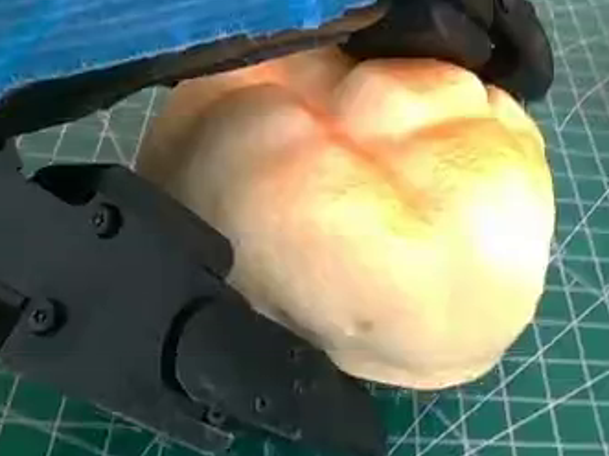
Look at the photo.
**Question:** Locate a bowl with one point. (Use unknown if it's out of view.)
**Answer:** unknown

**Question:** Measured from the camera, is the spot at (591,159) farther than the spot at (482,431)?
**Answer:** yes

